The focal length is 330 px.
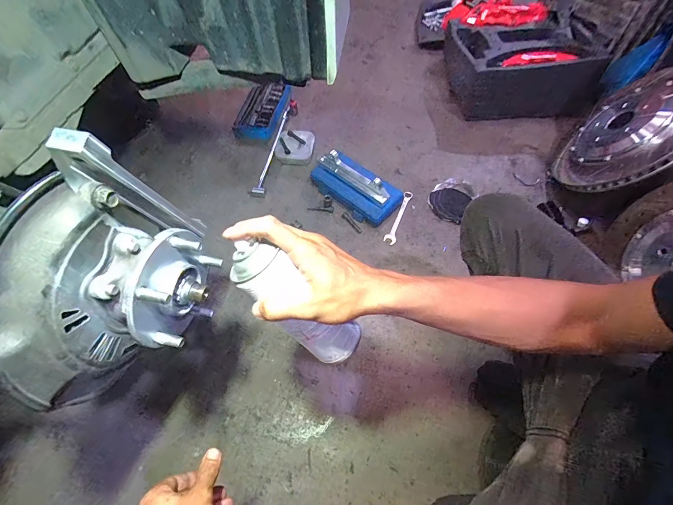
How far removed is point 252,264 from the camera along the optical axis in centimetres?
31.0

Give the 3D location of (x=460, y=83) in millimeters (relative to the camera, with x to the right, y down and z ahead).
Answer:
(415, -565, 1094)

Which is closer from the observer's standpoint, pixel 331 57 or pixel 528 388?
pixel 528 388

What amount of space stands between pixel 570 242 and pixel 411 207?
0.505 m

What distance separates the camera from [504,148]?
1.068m

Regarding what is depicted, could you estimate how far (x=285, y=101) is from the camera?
3.721 feet

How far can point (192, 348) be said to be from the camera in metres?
0.766

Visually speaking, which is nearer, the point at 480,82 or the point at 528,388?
the point at 528,388

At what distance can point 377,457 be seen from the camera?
0.649 meters

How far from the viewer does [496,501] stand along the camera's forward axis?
0.363 m

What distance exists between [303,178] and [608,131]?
852mm

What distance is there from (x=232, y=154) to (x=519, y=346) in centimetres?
103.1

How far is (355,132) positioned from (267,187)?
1.128 ft

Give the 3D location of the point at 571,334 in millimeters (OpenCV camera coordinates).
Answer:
(237, 83, 331)

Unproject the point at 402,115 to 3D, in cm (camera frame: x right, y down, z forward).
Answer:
(23.2, -47.9, 114.5)

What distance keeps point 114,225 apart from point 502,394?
731 mm

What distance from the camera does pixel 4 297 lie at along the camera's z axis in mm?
270

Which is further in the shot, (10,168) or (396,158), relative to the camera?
(396,158)

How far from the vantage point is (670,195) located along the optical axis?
27.45 inches

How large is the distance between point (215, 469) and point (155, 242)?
0.259 metres

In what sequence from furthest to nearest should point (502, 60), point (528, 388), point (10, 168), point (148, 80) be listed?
1. point (502, 60)
2. point (148, 80)
3. point (10, 168)
4. point (528, 388)

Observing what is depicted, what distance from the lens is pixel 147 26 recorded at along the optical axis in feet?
1.744

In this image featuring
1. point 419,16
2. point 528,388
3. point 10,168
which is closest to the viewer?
point 528,388
